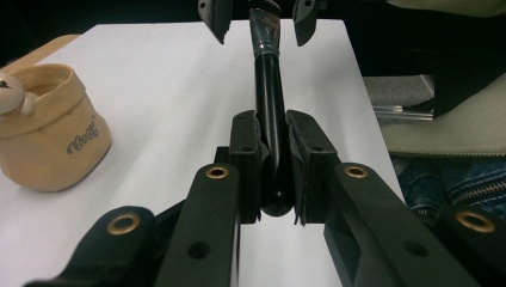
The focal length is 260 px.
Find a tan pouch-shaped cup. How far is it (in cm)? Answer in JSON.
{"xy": [55, 140], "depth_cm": 19.6}
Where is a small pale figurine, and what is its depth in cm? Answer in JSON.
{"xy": [16, 98], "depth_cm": 16.5}
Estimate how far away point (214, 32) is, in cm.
15.1
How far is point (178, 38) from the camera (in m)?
0.463
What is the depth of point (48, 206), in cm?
20.9
